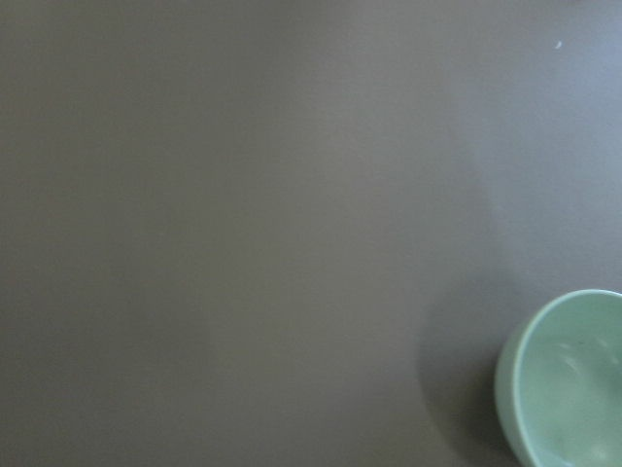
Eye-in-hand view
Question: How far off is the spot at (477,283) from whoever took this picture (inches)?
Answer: 13.0 inches.

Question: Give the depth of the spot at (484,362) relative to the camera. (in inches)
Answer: 12.4 inches.

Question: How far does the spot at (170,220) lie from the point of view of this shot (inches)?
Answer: 12.0 inches.

